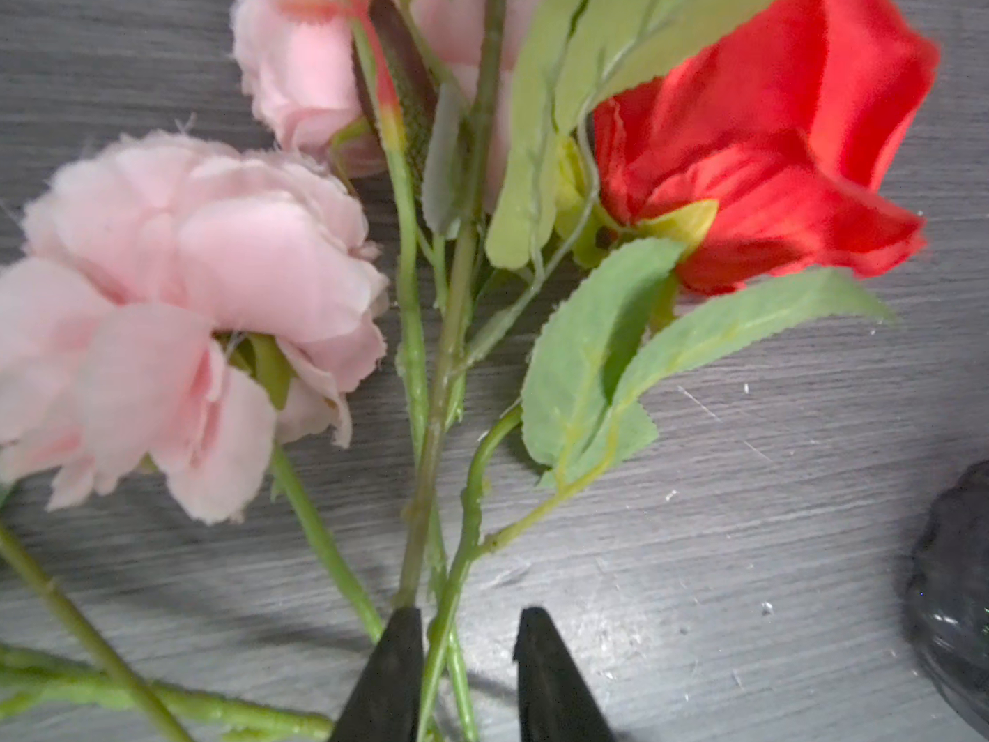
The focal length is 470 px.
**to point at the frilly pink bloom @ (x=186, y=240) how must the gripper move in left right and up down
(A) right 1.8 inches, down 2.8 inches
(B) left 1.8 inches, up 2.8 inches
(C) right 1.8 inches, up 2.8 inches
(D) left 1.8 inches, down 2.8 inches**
(B) left 1.8 inches, up 2.8 inches

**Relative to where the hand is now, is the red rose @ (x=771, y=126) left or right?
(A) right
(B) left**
(A) right

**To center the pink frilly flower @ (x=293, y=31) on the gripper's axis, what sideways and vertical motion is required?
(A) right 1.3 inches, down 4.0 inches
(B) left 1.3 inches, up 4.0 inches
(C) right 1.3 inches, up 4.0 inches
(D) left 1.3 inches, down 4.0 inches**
(B) left 1.3 inches, up 4.0 inches

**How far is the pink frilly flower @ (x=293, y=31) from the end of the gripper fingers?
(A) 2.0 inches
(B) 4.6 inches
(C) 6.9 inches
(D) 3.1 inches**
(B) 4.6 inches

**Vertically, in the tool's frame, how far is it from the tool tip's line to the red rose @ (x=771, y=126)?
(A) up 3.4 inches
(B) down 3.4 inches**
(A) up 3.4 inches

